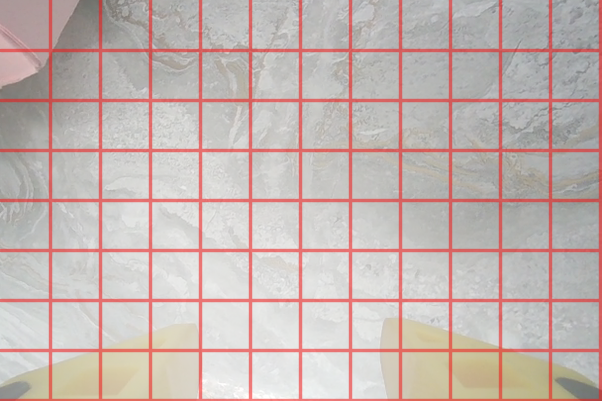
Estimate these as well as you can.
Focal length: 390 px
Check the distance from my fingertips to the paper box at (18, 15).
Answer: Distance from the claw tips to the paper box at (18, 15) is estimated at 0.168 m.
